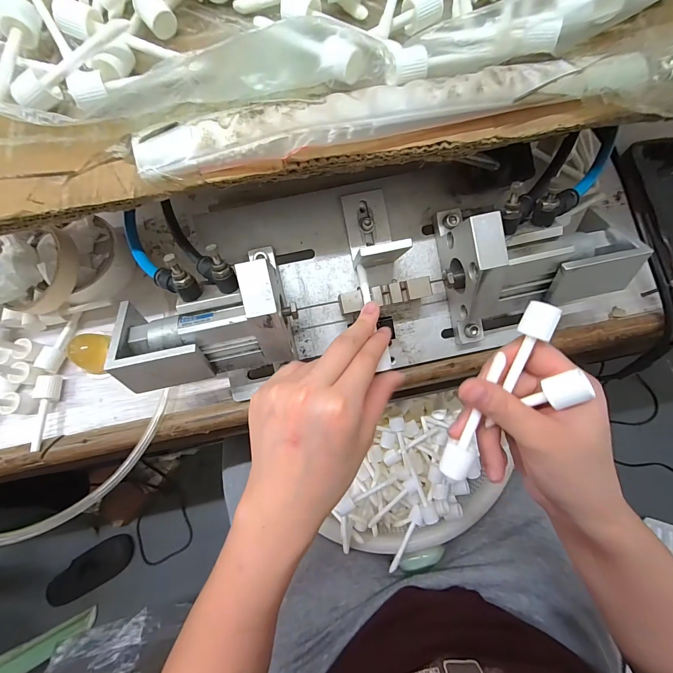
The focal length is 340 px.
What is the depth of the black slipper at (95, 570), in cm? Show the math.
Edges: (45, 597), (134, 543)
Real size parallel to the image plane ≈ 27.1 cm
Apparent size = √((134 - 45)² + (597 - 543)²) = 104 px
Depth = focal length · real size / apparent size = 340 · 27.1 / 104 = 88.6 cm
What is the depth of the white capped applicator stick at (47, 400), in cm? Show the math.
Edges: (51, 374), (30, 452)
Real size parallel to the image plane ≈ 7.1 cm
Apparent size = √((51 - 30)² + (452 - 374)²) = 81 px
Depth = focal length · real size / apparent size = 340 · 7.1 / 81 = 29.8 cm
